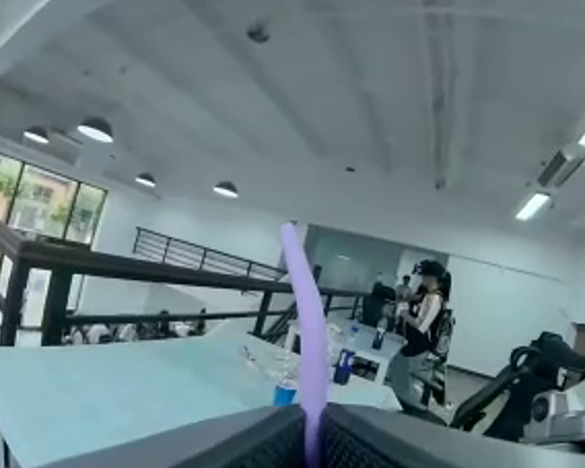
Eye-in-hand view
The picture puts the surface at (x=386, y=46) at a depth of 3.02 metres.
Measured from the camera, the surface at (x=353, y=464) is 0.08 metres away.
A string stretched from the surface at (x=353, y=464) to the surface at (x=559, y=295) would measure 6.76 metres.
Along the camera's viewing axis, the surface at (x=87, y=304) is 6.16 metres out.
